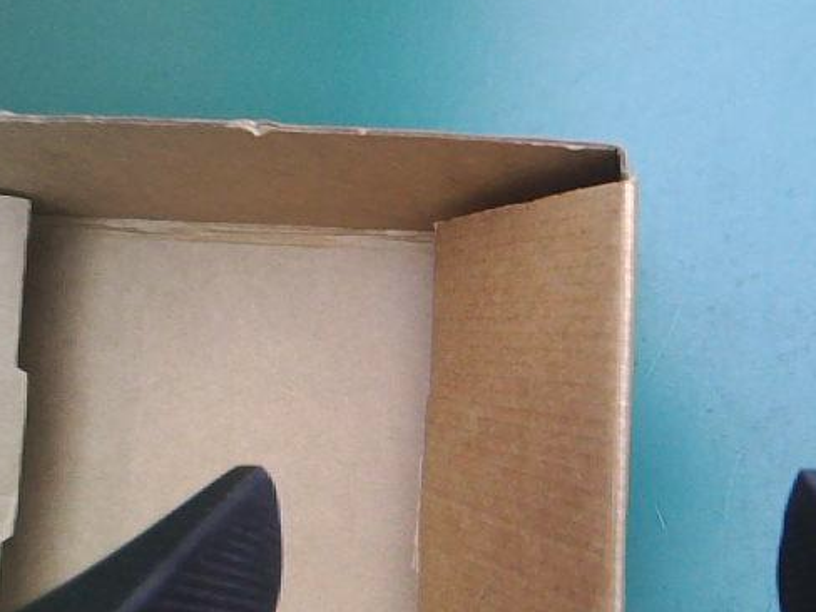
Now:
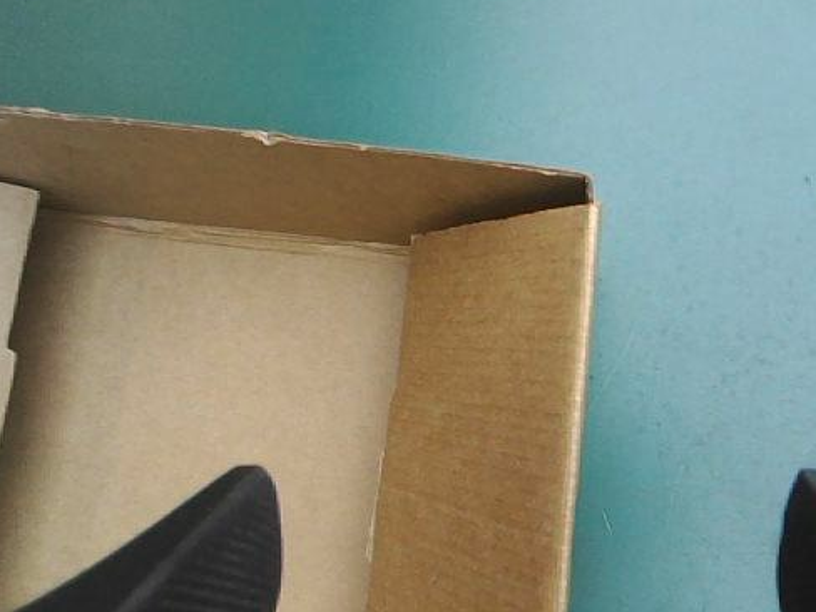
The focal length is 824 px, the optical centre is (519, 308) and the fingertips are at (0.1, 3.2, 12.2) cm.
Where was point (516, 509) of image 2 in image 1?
[562, 523]
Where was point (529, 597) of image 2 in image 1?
out of view
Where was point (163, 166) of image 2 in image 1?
[152, 164]
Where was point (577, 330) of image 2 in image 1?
[618, 326]
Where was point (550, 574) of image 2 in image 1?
[604, 594]
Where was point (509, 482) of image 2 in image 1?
[553, 494]
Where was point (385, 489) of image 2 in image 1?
[426, 496]
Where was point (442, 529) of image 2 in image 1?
[487, 541]
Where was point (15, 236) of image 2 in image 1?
[11, 250]
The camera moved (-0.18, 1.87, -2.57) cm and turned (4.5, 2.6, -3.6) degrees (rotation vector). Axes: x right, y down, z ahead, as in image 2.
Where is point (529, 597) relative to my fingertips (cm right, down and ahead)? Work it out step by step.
In image 1: out of view, so can't triangulate
Depth: about 22.1 cm
Right of the camera = (x - centre x) * depth / focal length = (529 - 519) * 22.1 / 824 = 0.3 cm
Down from the camera = (y - centre y) * depth / focal length = (597 - 308) * 22.1 / 824 = 7.8 cm
From the fingertips = (right, down, depth) - fingertips = (0.3, 7.8, 22.1) - (0.1, 3.2, 12.2) = (0.2, 4.6, 9.9) cm
Would the fingertips close on that exact spot? no
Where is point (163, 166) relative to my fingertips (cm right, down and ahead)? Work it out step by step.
In image 1: (152, 164)
Lens distortion: small
Without the rotation = (152, 164) rotated by (-4.5, -2.6, 3.6) degrees = (119, 204)
Parallax in x = 119 - 163 = -44 px
Pixels from centre = 119 - 519 = -400 px
Depth = (focal length * move right - pixels from centre * move ahead) / parallax = (824 * (-0.18) - (-400) * (-2.57)) / (-44) = (-148.32 - 1028) / (-44) = -1176.32 / (-44) = 26.7 cm
Right of the camera = (x - centre x) * depth / focal length = (163 - 519) * 26.7 / 824 = -11.5 cm
Down from the camera = (y - centre y) * depth / focal length = (166 - 308) * 26.7 / 824 = -4.6 cm
From the fingertips = (right, down, depth) - fingertips = (-11.5, -4.6, 26.7) - (0.1, 3.2, 12.2) = (-11.6, -7.8, 14.5) cm
Would the fingertips close on that exact spot? no
